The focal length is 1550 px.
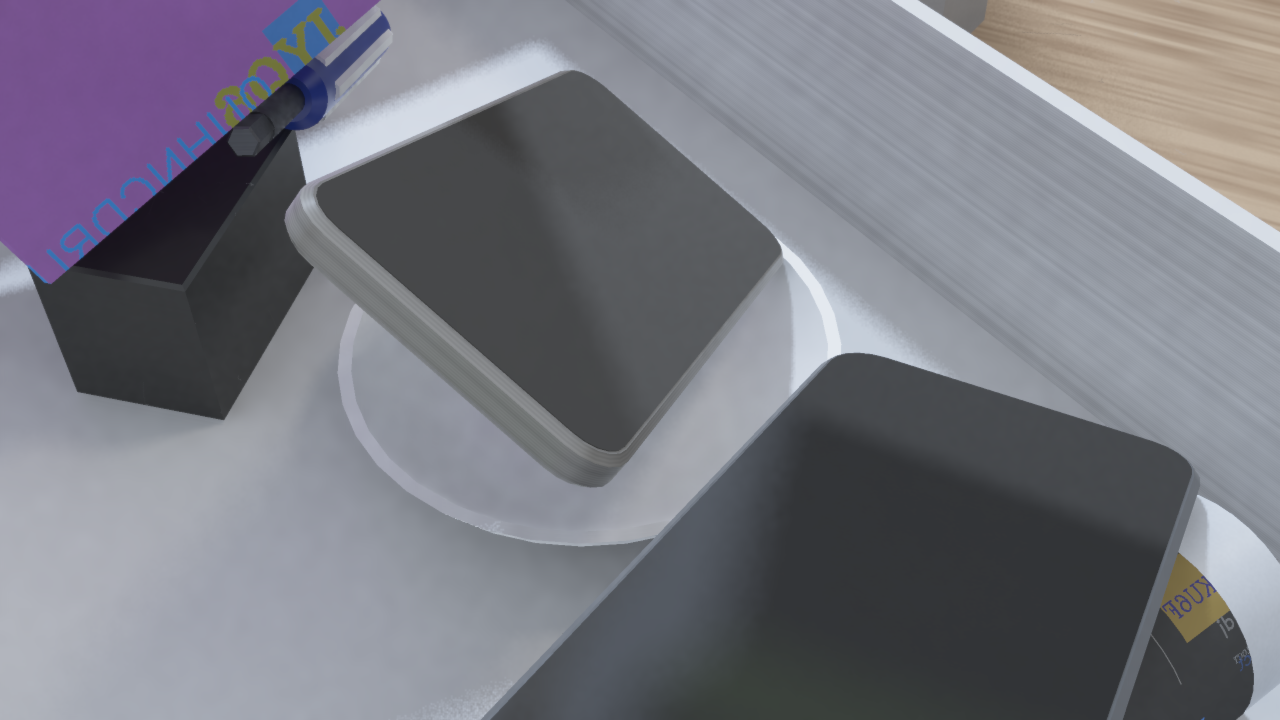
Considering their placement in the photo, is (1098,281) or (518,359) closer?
(518,359)

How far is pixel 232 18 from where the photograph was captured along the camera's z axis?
0.324 m

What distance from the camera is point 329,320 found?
391 mm

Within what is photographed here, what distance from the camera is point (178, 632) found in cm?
32.6

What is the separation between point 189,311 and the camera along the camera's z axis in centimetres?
34.1

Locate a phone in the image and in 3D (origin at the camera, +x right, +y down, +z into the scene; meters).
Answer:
(544, 265), at (-0.017, -0.017, 0.282)

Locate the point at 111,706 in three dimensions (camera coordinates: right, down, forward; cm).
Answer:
(-10.7, 7.0, 31.4)

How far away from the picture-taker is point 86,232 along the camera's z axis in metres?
0.326

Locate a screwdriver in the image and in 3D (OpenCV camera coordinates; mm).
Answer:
(316, 85), at (-76, -65, 366)

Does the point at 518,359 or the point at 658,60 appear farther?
the point at 658,60

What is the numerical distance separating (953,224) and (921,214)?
0.011 metres

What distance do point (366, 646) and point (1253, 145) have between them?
28.7cm

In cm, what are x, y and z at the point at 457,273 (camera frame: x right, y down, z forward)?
(-3.0, -1.4, 25.9)

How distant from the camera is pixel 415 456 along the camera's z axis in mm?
342

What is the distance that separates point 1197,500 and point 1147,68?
0.701 ft

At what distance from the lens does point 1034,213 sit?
13.86 inches

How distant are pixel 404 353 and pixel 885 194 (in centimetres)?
12.9

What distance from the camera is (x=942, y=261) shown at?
0.389m

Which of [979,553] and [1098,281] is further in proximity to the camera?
[1098,281]
